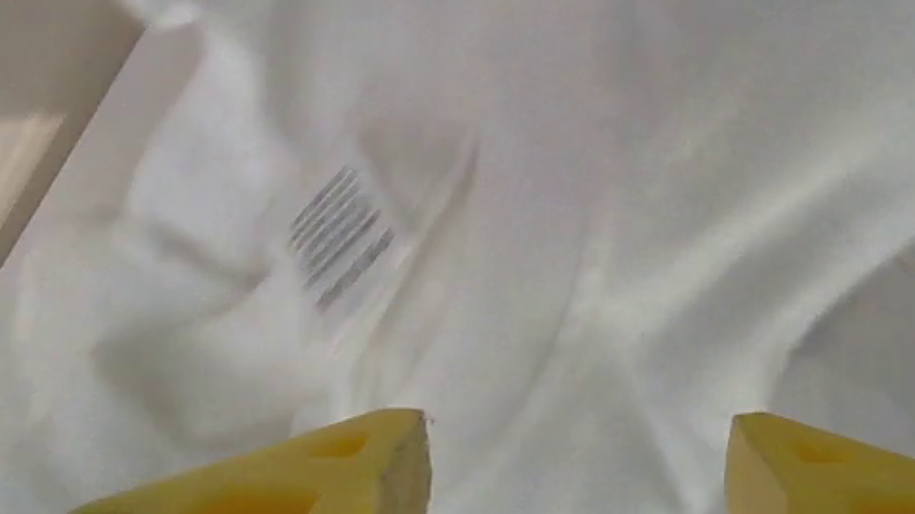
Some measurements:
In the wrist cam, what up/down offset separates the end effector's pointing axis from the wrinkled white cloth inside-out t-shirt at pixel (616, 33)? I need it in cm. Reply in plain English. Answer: The vertical component of the wrinkled white cloth inside-out t-shirt's offset from the gripper axis, in the wrist image, is 2.7 centimetres up.
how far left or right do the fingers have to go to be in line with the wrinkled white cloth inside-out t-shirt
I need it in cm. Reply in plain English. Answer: For the fingers to line up with the wrinkled white cloth inside-out t-shirt, the hand should shift 0.8 centimetres to the right.
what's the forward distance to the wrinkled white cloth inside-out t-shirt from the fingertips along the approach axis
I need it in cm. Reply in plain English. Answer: In the gripper's forward direction, the gap from the tips to the wrinkled white cloth inside-out t-shirt measures 9.0 centimetres.
